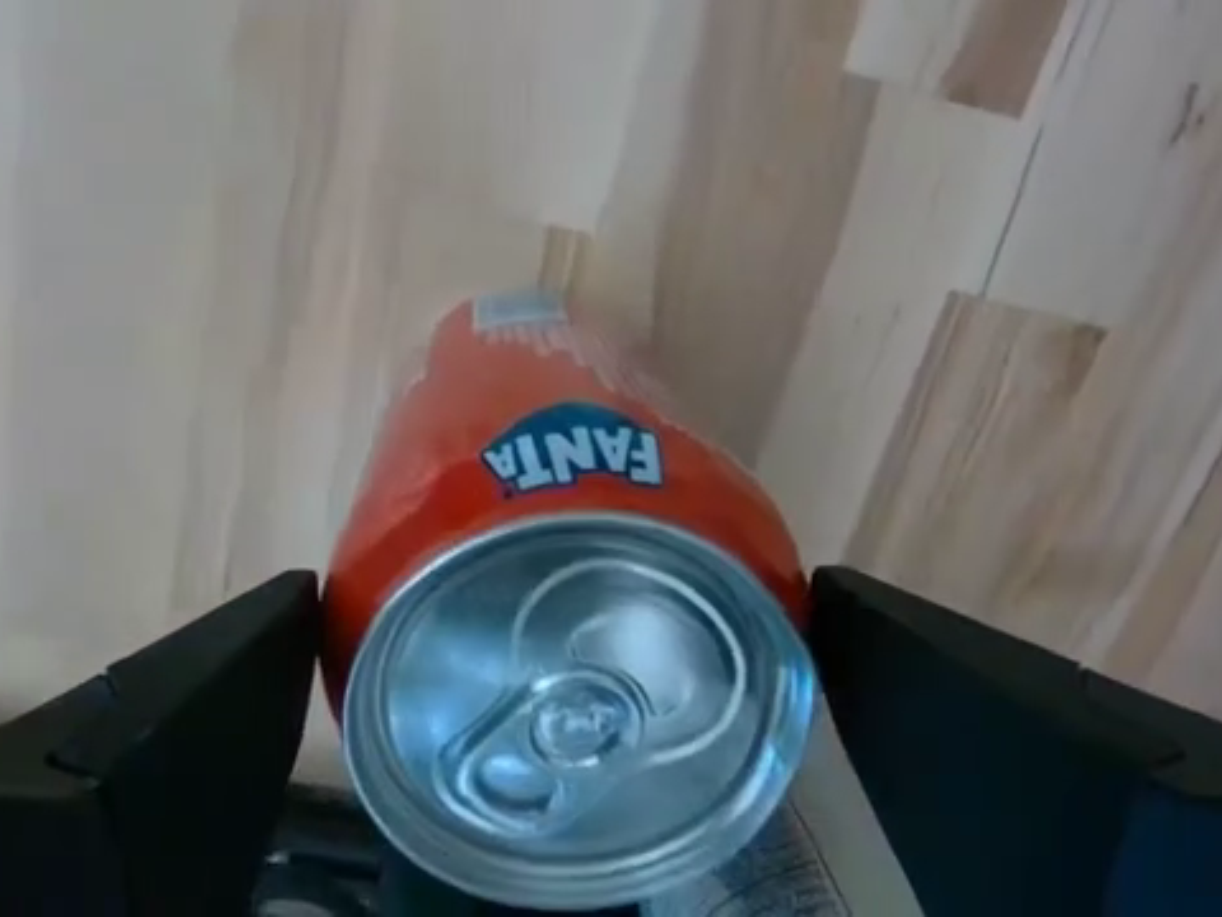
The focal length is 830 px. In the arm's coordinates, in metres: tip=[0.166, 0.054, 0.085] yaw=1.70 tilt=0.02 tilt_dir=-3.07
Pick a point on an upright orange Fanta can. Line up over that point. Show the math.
Upright orange Fanta can: pixel (566, 635)
Where the gripper would land: (572, 609)
Error right in the picture ≈ -0.002 m
Error up in the picture ≈ 0.005 m (as if seen from straight overhead; perspective puts the point's pixel below the landing spot)
Picture right, in the arm's axes = (cos(yaw), sin(yaw)) = (cos(1.70), sin(1.70)) = (-0.129, 0.992)
Picture up, in the arm's axes = (-sin(yaw), cos(yaw)) = (-0.992, -0.129)
Move = error right × picture right + error up × picture up = -0.002 × (-0.129, 0.992) + 0.005 × (-0.992, -0.129) = (-0.005, -0.003) m
Goal = tip + move = (0.166, 0.054) + (-0.005, -0.003) = (0.161, 0.051) m
Length of the move = √((-0.005)² + (-0.003)²) = 0.006 m
Lined up to begin with (within 0.02 m)? 0.006 < 0.02, so yes
